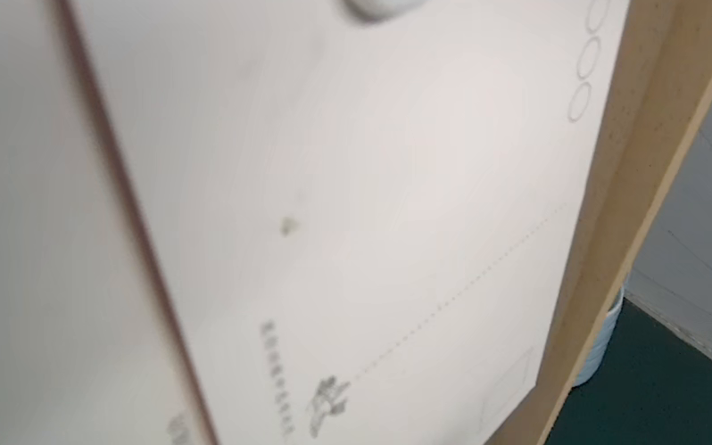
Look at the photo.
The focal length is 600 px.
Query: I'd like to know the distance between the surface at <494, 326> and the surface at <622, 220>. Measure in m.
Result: 0.068 metres
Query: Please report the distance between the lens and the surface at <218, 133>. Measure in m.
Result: 0.063 metres
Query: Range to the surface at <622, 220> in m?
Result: 0.167 metres
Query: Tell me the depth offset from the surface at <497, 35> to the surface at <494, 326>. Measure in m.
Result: 0.041 metres
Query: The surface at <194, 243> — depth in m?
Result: 0.066 metres
